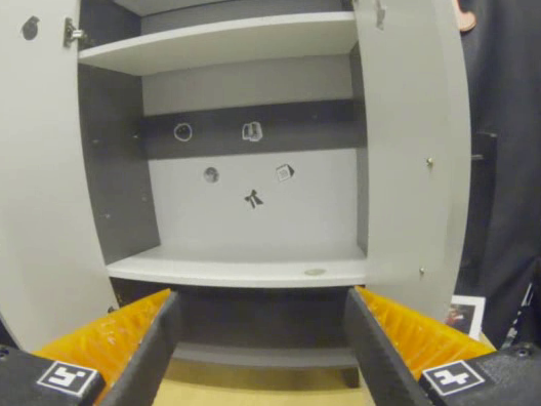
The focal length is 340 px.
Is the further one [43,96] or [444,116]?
[43,96]

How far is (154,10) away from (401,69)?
66.7 centimetres

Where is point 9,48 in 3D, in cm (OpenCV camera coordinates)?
(-36.6, -23.2, 30.1)

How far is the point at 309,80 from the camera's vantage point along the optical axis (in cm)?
67.1

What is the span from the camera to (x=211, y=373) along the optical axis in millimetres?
785

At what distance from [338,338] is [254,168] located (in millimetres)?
511

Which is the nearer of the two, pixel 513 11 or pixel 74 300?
pixel 74 300

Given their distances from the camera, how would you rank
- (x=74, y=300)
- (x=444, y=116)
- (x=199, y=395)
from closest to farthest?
1. (x=444, y=116)
2. (x=74, y=300)
3. (x=199, y=395)

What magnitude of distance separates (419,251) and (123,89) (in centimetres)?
66.9

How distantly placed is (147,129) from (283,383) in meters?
0.810

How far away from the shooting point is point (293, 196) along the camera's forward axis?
30.00 inches

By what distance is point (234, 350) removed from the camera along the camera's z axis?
0.727 metres

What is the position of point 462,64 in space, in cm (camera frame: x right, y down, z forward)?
(12.6, -9.8, 16.9)

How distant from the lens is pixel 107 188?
607mm

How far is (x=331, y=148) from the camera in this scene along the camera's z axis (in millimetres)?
716

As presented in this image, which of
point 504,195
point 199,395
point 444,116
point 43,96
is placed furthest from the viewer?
point 504,195

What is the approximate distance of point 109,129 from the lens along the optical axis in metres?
0.600

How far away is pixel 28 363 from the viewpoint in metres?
0.067

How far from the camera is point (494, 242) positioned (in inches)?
38.65

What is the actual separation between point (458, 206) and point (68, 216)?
54.9 cm

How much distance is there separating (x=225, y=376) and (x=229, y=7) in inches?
42.02

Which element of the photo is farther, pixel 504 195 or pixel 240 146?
pixel 504 195

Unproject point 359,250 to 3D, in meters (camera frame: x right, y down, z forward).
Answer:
(0.191, 0.119, 0.689)
